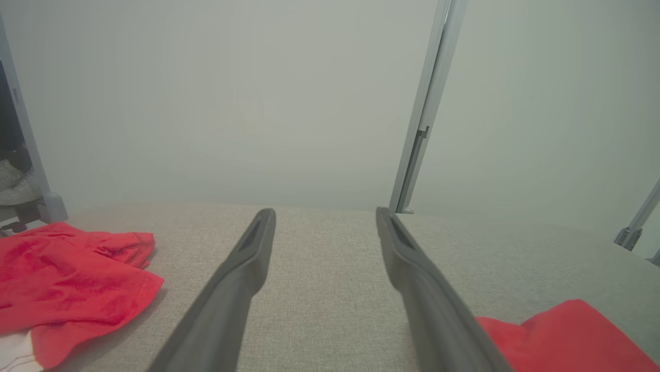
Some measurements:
Prompt: Identify the one closer to the camera: the spot at column 444, row 222 or the spot at column 88, row 341.
Response: The spot at column 88, row 341.

Prompt: Compare the depth of the spot at column 417, row 150 and the spot at column 369, row 33; which is closer to the camera?
Response: The spot at column 369, row 33.

Prompt: Which has the lower depth value, the spot at column 405, row 122 or the spot at column 164, row 57?
Response: The spot at column 164, row 57.

Prompt: Tell me the distance from the camera to the spot at column 85, row 148.
Response: 619 millimeters.

